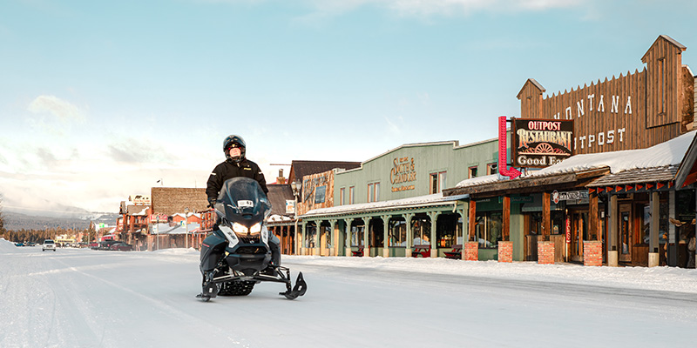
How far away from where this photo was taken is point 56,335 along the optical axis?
658 cm

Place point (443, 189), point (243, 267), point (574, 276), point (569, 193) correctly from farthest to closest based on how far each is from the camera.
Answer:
point (443, 189), point (569, 193), point (574, 276), point (243, 267)

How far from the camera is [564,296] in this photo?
38.9ft

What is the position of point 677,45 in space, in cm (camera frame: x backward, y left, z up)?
(-2447, -1115, 436)

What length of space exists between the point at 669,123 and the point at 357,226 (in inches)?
1043

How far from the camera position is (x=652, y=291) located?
13.7 metres

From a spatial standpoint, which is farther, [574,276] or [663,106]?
[663,106]

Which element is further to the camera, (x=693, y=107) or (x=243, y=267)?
(x=693, y=107)

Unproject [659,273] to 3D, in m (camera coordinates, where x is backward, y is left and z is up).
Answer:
(-19.50, -8.41, -2.70)

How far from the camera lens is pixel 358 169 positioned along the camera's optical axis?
162ft

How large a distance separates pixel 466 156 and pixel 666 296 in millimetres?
23575

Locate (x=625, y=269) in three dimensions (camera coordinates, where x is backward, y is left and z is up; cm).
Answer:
(-2155, -828, -285)

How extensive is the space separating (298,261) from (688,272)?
19.3 metres

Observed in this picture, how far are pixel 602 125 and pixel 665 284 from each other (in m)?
12.4

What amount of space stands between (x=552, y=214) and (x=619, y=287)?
580 inches

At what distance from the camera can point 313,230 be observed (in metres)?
57.8

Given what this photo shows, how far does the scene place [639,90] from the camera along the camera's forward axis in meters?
25.8

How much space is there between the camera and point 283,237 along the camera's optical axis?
6700cm

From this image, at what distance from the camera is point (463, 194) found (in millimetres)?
32781

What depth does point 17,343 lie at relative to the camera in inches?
241

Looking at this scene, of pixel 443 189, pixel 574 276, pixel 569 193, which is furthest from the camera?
pixel 443 189

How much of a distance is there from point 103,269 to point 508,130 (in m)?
17.0

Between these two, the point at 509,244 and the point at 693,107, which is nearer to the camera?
the point at 693,107
